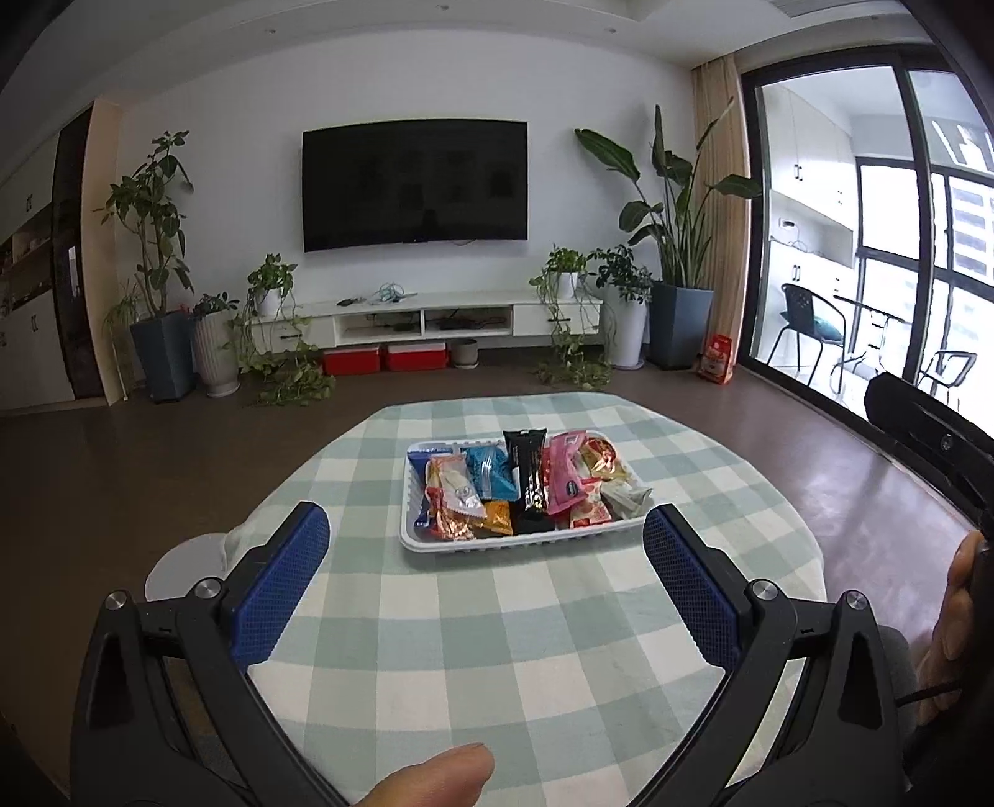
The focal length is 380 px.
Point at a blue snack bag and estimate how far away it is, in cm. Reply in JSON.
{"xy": [488, 466], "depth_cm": 41.6}
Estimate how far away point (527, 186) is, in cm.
206.5
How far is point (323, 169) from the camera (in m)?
1.810
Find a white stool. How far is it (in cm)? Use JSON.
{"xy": [198, 559], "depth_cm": 49.1}
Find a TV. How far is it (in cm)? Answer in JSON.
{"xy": [395, 180], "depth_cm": 193.0}
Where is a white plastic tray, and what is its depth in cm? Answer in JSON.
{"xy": [412, 488], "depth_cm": 42.7}
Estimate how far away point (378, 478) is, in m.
0.481
